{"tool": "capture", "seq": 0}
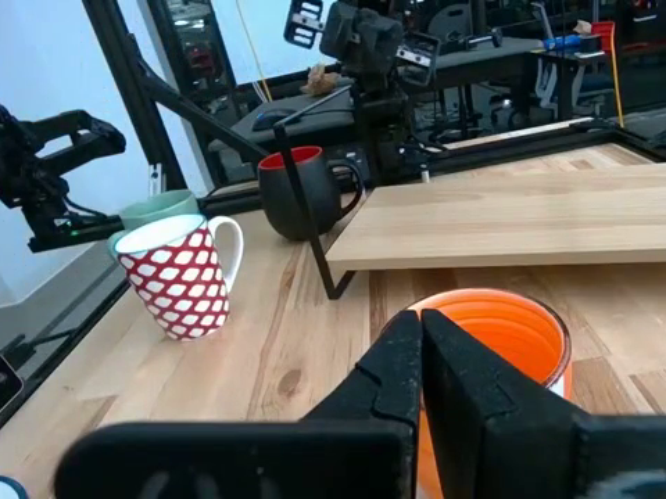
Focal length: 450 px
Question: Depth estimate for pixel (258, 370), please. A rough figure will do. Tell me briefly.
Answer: Maybe 387 mm.

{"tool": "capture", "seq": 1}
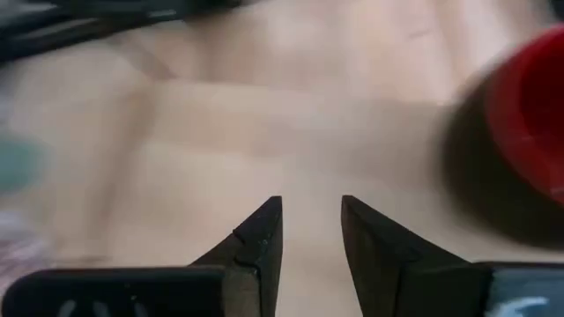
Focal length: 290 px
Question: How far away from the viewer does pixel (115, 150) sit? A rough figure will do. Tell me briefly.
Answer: Roughly 372 mm from the viewpoint.

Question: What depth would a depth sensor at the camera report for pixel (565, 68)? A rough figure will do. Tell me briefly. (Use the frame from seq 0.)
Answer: About 2542 mm.

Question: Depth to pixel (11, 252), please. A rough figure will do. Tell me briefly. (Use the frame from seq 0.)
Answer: 2994 mm from the camera.

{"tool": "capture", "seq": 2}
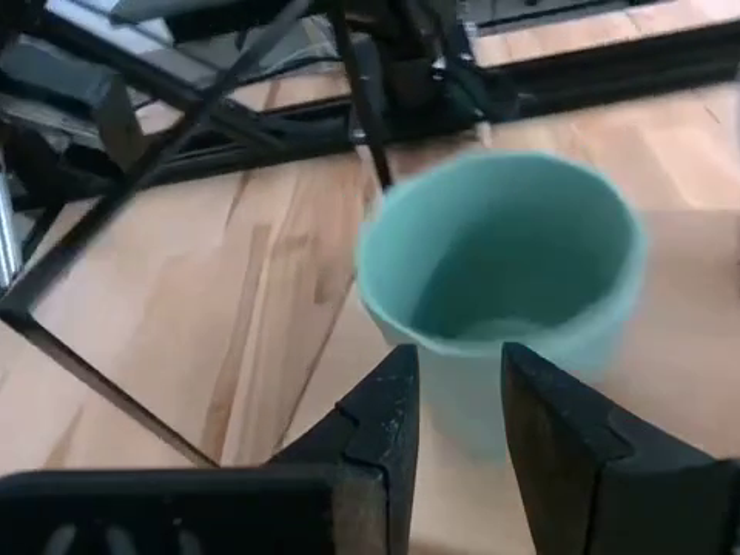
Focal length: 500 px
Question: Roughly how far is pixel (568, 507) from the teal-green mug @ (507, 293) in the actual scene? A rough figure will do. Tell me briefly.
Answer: Close to 149 mm.

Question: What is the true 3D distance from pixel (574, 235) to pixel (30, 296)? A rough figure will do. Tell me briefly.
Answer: approx 164 mm

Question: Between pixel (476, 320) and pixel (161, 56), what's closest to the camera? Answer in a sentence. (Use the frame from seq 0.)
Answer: That would be pixel (476, 320).

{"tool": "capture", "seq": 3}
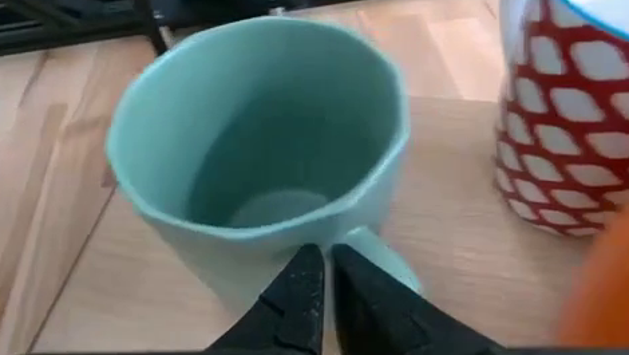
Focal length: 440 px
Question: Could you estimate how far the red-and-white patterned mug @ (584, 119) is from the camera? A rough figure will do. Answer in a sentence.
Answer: The camera is 148 mm from the red-and-white patterned mug @ (584, 119).

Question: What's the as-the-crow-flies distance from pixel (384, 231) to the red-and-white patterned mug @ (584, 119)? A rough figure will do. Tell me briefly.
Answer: ~95 mm

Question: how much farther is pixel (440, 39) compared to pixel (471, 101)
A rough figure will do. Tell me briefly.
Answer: Estimated 111 mm.

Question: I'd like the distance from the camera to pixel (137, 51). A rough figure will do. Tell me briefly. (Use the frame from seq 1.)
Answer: Around 415 mm.

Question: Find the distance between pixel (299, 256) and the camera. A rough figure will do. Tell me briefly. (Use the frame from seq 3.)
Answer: Roughly 96 mm from the viewpoint.

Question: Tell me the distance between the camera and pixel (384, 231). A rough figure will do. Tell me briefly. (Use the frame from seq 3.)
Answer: Close to 211 mm.

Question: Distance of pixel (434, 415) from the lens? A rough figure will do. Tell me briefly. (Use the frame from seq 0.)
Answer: 84 mm.

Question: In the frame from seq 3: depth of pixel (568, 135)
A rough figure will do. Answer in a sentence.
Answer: It's 157 mm away.

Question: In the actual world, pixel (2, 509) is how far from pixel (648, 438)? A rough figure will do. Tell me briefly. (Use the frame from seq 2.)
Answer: Somewhere around 67 mm.

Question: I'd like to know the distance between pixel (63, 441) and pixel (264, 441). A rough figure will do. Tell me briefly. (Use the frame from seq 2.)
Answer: Looks like 133 mm.

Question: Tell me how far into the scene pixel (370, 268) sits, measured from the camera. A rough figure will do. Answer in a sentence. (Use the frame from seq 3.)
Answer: I'd estimate 89 mm.

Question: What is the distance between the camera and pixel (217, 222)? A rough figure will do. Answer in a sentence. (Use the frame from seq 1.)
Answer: That's 255 mm.

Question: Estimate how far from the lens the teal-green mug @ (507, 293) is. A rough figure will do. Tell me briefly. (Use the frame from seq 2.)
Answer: About 211 mm from the camera.

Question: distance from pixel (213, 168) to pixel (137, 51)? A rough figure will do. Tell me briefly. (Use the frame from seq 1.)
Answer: Estimated: 266 mm.

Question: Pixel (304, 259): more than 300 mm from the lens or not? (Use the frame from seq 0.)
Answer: Yep.

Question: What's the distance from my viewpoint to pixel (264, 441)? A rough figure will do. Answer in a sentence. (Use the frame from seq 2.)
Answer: It's about 289 mm away.

